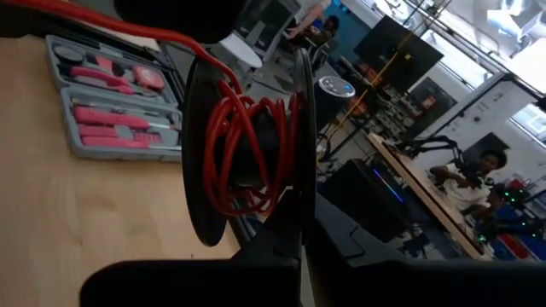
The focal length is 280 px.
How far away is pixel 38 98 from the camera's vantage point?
0.382 meters

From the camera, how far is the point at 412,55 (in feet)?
7.180

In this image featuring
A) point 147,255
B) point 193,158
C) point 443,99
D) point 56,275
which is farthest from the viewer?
point 443,99

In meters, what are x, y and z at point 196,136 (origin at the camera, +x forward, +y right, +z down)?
(0.110, -0.031, -0.007)

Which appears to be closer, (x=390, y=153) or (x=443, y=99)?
(x=390, y=153)

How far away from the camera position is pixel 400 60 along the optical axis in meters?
2.236

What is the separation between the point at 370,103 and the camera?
2.522 m

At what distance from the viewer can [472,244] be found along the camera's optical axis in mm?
1822

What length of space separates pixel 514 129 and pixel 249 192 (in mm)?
4570

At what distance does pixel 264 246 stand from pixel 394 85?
8.481 ft

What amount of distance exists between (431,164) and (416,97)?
1876mm

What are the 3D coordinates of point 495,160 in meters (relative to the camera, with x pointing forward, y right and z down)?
(2.621, 2.105, 0.057)

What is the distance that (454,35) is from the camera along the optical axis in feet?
13.730

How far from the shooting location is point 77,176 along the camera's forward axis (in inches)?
13.47

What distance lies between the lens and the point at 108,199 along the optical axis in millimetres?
350

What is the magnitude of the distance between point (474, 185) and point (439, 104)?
2.070m

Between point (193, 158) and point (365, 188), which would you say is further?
point (365, 188)

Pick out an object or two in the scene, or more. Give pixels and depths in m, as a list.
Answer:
- black spool (247, 153): 0.117 m
